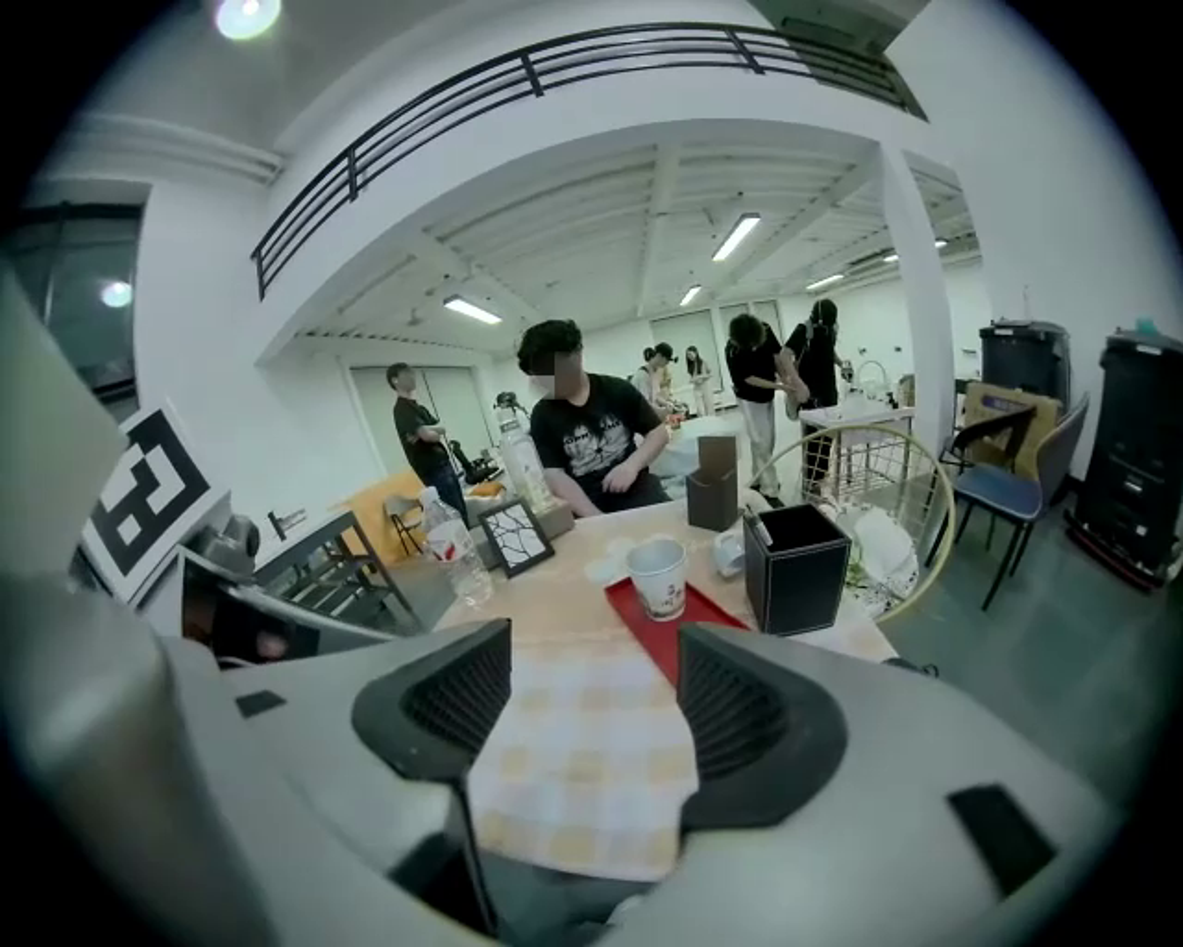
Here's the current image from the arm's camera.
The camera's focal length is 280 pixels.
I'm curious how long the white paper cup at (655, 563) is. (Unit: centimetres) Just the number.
9.9
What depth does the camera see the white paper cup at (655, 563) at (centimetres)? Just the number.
35.0
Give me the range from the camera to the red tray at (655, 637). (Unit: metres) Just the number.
0.306
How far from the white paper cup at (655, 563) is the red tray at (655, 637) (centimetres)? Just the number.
9.2
